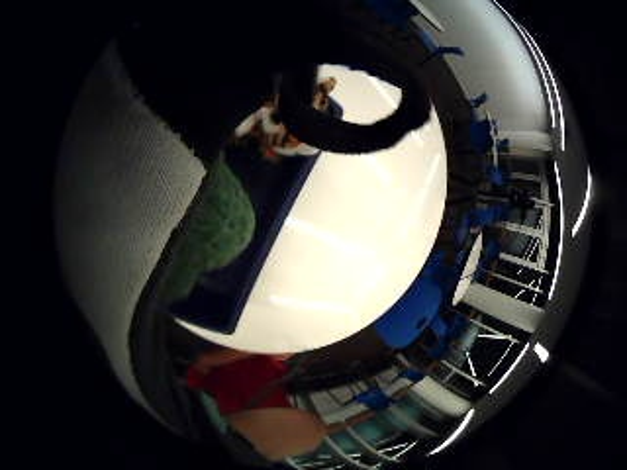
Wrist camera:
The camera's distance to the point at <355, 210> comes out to 34.4 centimetres.
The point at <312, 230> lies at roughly 30.9 centimetres from the camera.
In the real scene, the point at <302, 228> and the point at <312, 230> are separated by 2.2 centimetres, point to point.
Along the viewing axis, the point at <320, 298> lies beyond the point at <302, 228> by 6.7 centimetres.
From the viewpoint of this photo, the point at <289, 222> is 28.4 centimetres away.
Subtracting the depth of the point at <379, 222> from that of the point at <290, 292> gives -5.7 centimetres.
